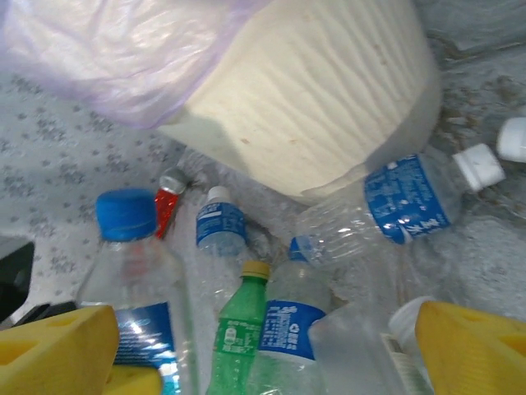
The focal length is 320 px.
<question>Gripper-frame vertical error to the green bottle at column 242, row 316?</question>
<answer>down: 6.4 inches</answer>
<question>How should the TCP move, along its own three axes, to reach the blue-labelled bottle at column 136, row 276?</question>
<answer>left: 2.6 inches / down: 1.3 inches / forward: 2.4 inches</answer>
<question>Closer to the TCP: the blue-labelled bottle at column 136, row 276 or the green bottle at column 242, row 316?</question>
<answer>blue-labelled bottle</answer>
